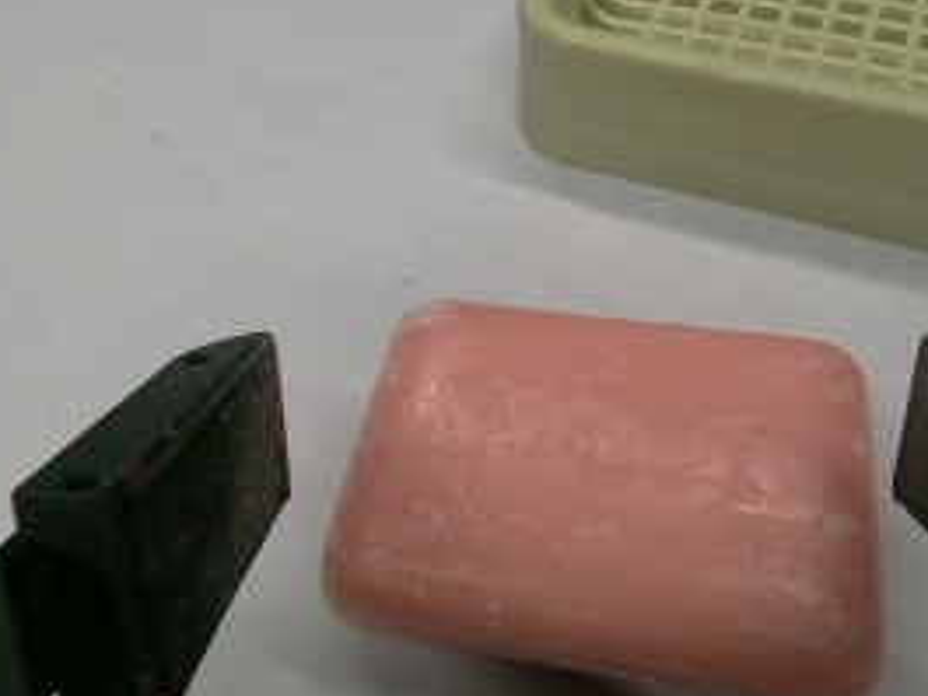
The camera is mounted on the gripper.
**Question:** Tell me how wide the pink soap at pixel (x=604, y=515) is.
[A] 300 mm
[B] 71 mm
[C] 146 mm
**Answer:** B

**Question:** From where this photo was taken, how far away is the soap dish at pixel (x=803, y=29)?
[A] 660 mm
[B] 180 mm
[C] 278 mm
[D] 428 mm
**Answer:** B

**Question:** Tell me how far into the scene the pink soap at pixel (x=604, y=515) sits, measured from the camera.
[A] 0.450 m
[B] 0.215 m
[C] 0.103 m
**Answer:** C

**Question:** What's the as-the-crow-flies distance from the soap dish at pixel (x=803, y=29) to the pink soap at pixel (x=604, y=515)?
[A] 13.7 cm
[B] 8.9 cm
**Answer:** A

